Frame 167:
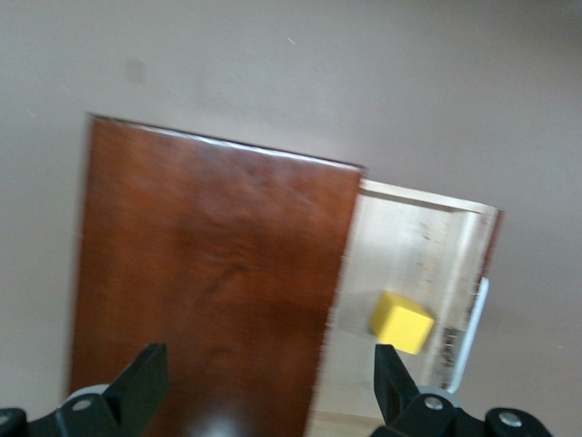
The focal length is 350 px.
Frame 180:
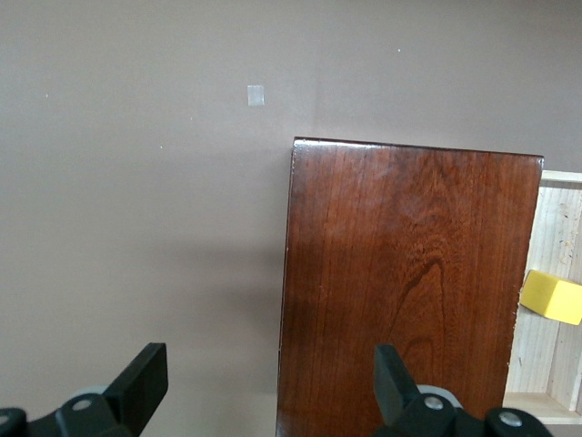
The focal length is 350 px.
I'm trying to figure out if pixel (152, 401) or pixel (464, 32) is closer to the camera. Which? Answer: Pixel (152, 401)
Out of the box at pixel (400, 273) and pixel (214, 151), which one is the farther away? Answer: Pixel (214, 151)
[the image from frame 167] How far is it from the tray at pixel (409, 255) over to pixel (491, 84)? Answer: 29.7 centimetres
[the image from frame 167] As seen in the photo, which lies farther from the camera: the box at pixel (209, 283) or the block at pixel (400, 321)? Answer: The block
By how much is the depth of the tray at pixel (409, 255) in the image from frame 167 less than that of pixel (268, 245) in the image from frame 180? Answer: 13.0 centimetres
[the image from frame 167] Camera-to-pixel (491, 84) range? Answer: 51.7 centimetres
